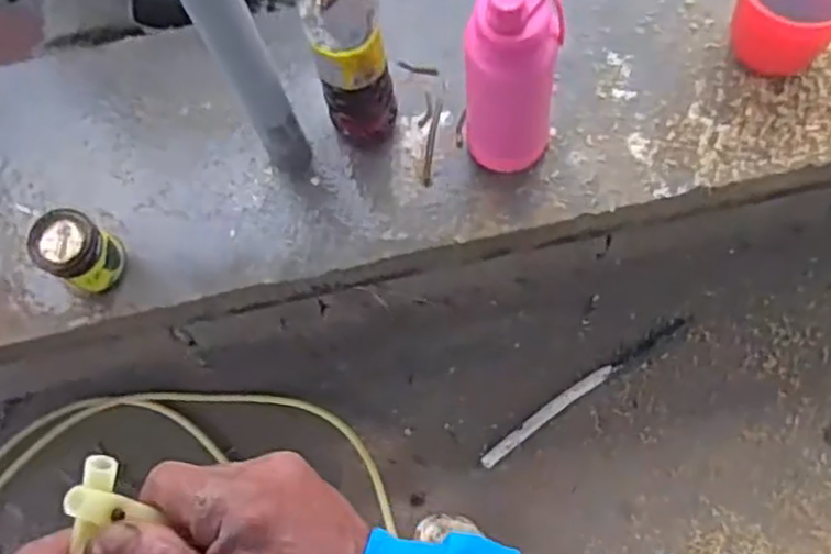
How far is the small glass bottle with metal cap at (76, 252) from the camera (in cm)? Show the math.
Edges: (33, 223), (121, 278)
True span ≈ 11.5 cm
Span in pixels = √((121 - 33)² + (278 - 223)²) = 104 px
Focal length ≈ 790 px
Distance from the camera = focal length · true span / span in pixels = 790 · 11.5 / 104 = 87.4 cm
